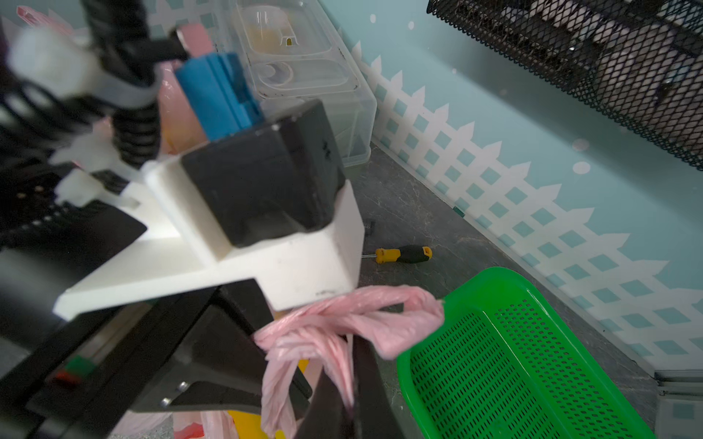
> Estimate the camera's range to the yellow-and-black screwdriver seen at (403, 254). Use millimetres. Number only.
465
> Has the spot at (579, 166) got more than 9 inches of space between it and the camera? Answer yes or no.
yes
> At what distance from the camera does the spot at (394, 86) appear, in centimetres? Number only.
56.3
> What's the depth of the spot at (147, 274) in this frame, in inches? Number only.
2.8
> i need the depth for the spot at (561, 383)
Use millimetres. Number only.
383
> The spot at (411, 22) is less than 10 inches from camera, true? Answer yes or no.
no
